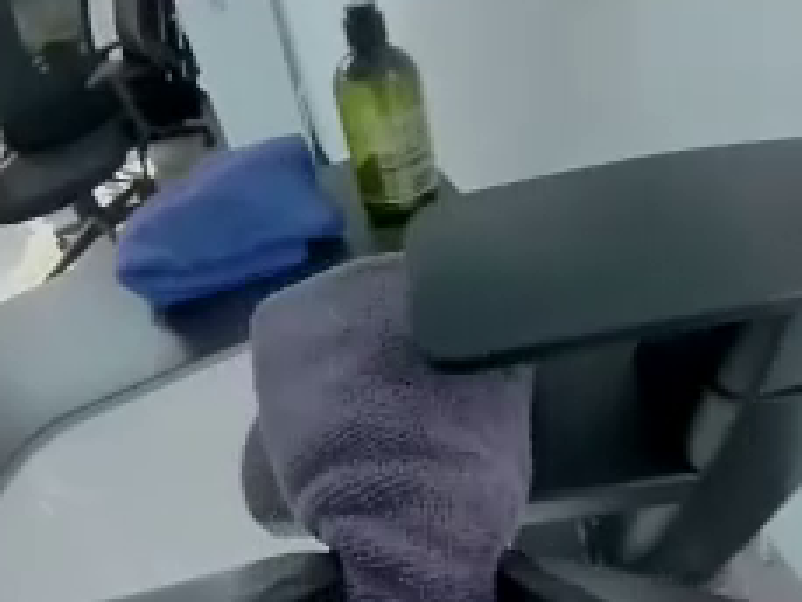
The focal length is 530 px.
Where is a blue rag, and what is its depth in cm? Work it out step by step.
Position in the image: (246, 218)
Edges: (116, 259), (325, 190)
Span in the image = √((325 − 116)² + (259 − 190)²) = 220 px
Actual span ≈ 15.5 cm
Depth = focal length × actual span / span in the image = 530 × 15.5 / 220 = 37.3 cm
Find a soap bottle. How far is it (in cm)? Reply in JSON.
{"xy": [379, 82], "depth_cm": 32.5}
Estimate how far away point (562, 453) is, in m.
0.119
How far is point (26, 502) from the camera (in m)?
0.273
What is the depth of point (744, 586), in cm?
18.1
